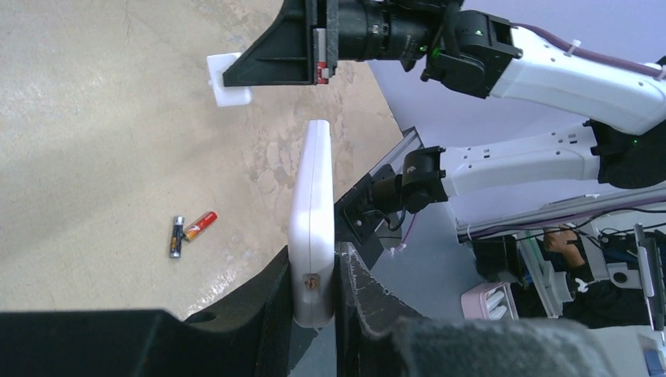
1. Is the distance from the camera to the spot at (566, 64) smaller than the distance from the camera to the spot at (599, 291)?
yes
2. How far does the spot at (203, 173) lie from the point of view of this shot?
About 39 cm from the camera.
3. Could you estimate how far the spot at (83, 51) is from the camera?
About 32 cm from the camera.
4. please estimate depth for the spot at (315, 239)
11 cm, roughly.
